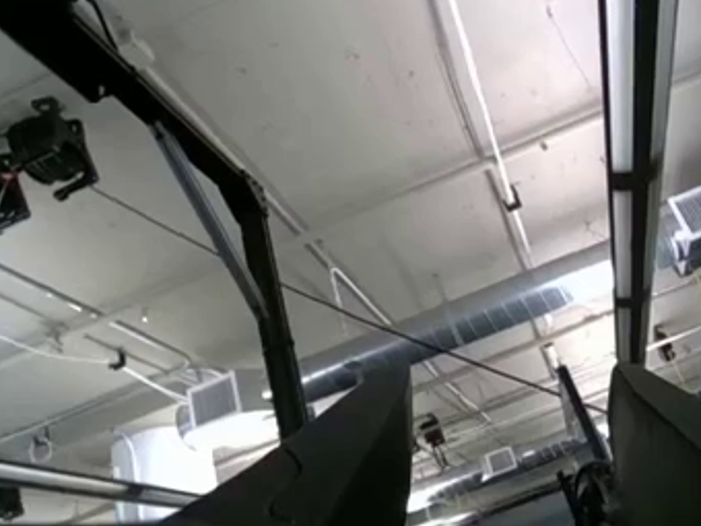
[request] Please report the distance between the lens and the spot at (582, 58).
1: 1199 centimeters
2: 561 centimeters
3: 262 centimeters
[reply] 3
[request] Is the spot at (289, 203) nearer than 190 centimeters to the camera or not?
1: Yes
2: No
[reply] 2
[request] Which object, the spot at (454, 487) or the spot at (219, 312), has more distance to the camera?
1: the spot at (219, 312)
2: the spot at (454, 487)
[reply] 2
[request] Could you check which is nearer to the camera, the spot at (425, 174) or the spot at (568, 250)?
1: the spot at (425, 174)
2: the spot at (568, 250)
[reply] 1
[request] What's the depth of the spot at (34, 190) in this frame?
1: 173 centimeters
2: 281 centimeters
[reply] 2
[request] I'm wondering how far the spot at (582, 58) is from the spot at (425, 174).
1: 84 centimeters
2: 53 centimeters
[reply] 1
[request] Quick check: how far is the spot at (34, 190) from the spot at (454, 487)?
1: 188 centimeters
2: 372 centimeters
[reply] 2
